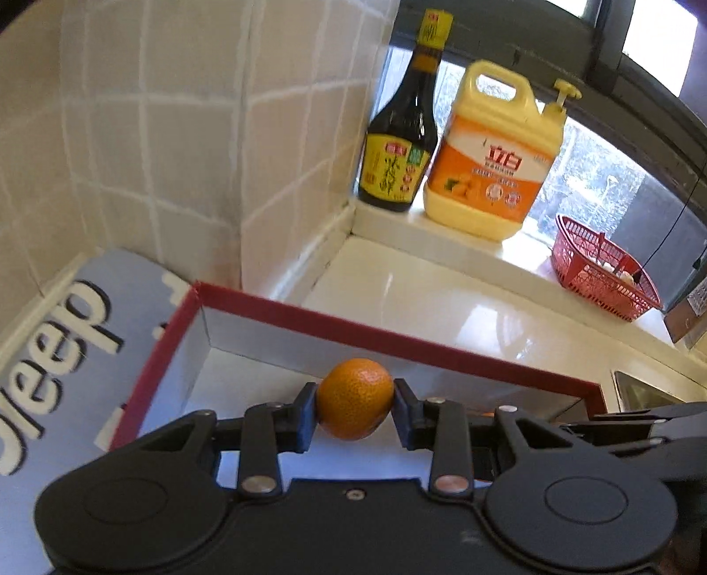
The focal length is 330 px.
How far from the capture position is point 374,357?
20.4 cm

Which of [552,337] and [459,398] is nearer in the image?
[459,398]

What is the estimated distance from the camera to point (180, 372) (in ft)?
0.58

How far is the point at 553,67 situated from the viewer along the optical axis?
26.9 cm

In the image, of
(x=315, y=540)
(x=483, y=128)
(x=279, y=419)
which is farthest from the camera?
(x=483, y=128)

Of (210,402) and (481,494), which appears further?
(210,402)

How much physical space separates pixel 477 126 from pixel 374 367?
0.32m

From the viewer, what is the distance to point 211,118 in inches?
5.54

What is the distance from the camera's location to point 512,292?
0.43 metres

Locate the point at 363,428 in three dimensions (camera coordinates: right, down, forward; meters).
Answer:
(0.003, 0.049, 0.129)

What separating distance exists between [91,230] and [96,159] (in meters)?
0.09

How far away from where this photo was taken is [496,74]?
0.29m

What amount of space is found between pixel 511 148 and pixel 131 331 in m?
0.42

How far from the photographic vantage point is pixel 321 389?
0.443ft

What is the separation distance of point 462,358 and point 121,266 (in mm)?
263

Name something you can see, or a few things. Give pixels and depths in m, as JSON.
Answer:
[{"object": "red-rimmed box", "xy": [397, 343], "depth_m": 0.194}, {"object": "red plastic basket", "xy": [600, 270], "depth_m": 0.340}, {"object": "yellow detergent jug", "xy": [494, 155], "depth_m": 0.334}, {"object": "mandarin orange", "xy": [354, 399], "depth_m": 0.126}, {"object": "pale glossy desk", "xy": [441, 301], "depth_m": 0.383}, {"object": "dark soy sauce bottle", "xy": [404, 133], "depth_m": 0.341}]

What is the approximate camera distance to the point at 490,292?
16.53 inches

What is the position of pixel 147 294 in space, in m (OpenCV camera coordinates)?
(-0.157, -0.011, 0.213)
